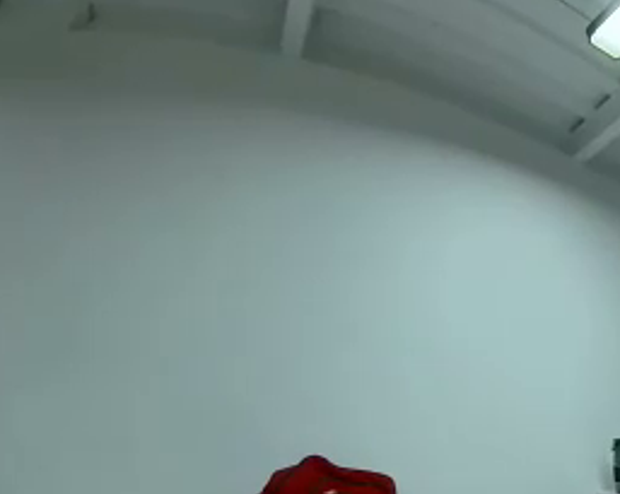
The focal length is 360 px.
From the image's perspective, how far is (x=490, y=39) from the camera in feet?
5.569

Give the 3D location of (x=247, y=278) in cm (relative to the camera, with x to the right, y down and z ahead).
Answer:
(-21.1, 10.1, 133.6)

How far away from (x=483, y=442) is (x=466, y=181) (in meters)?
1.204

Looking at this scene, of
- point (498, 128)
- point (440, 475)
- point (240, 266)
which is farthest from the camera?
point (498, 128)

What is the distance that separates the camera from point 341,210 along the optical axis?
1.502m

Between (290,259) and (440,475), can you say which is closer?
(440,475)

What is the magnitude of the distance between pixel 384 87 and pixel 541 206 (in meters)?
1.019

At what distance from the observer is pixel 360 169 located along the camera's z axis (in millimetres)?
1612

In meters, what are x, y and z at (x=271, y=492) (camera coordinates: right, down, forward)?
(-0.149, 0.602, 0.857)

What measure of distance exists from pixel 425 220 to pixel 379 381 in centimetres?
71.7

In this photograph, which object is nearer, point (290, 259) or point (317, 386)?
point (317, 386)

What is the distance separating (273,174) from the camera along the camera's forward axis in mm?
1549

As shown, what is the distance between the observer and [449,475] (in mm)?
1031

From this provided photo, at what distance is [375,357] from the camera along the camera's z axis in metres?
1.231

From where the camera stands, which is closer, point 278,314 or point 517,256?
point 278,314

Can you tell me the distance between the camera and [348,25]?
1.844m

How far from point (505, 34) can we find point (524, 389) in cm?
175.5

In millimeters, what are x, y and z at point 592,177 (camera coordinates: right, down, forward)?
(1706, -572, 1917)

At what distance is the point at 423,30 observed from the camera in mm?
1768

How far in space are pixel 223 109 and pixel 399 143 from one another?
0.765 m

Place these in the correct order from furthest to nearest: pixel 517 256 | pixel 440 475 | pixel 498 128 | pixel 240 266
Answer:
pixel 498 128
pixel 517 256
pixel 240 266
pixel 440 475

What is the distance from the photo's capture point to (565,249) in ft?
5.182

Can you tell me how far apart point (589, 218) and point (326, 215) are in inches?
59.75
